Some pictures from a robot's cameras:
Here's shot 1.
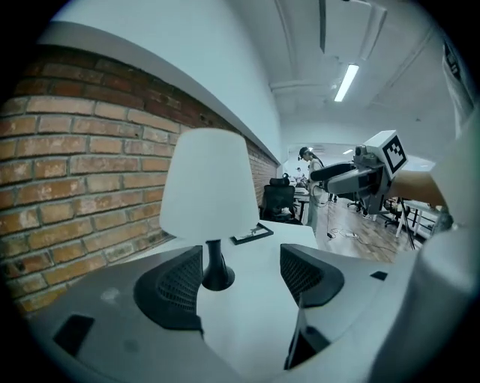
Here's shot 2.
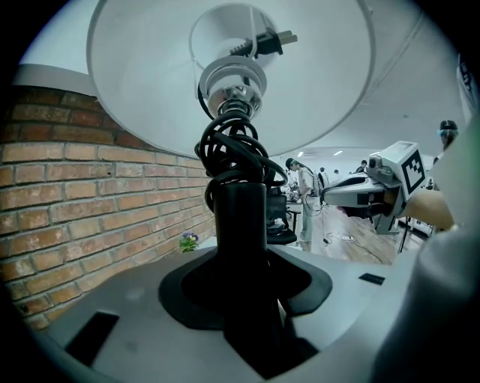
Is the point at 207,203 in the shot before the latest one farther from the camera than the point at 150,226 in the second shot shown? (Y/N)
N

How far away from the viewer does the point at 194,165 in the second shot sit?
approximately 25.6in

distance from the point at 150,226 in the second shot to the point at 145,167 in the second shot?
approximately 9.8in

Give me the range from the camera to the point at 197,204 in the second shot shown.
approximately 26.2in

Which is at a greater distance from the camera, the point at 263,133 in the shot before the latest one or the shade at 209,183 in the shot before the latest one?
the point at 263,133 in the shot before the latest one

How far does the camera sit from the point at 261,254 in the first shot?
approximately 15.0in

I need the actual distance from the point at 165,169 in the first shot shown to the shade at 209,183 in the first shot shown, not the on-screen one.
approximately 14.2in

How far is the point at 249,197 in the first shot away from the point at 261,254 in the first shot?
approximately 10.9in

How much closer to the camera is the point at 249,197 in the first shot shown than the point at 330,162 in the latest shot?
130.0in

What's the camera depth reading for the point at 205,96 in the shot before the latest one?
approximately 17.2in

